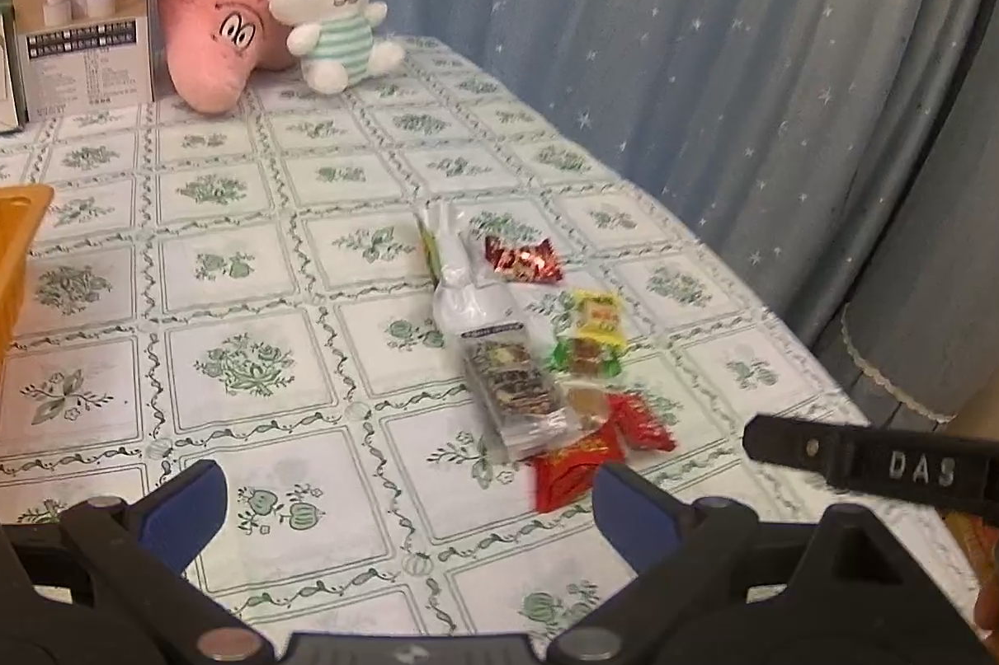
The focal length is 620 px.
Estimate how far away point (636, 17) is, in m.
0.813
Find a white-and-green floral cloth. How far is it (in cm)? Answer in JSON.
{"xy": [228, 291], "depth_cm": 36.0}
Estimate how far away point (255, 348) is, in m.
0.328
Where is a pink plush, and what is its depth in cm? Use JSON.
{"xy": [219, 26], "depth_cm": 52.5}
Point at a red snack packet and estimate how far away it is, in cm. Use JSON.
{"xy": [567, 469], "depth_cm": 27.1}
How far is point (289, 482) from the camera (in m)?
0.270
